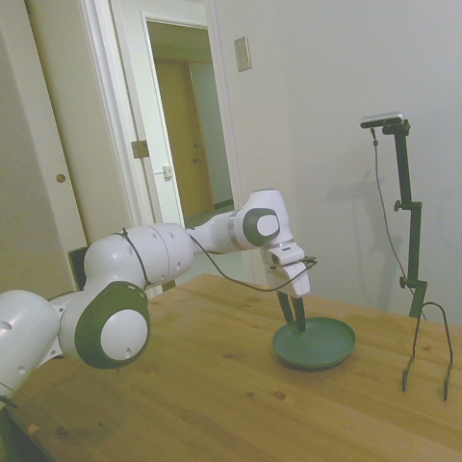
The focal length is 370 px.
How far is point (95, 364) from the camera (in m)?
0.49
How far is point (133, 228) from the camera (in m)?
0.63
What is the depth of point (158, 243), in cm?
61.7
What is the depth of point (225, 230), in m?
0.84
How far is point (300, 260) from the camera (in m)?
0.86
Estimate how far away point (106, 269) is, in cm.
56.4
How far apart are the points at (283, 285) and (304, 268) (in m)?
0.09
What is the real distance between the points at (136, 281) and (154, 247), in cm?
6.1
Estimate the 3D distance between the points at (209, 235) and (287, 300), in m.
0.28
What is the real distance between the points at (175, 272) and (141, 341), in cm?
14.7
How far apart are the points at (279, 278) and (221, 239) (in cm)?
18.0
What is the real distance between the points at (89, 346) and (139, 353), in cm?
7.2
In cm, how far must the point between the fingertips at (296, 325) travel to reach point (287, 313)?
4.5
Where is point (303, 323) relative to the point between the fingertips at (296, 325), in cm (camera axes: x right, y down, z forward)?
1.2, -1.6, -4.3
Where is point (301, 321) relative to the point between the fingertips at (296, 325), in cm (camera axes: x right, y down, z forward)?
0.7, -2.1, -4.6
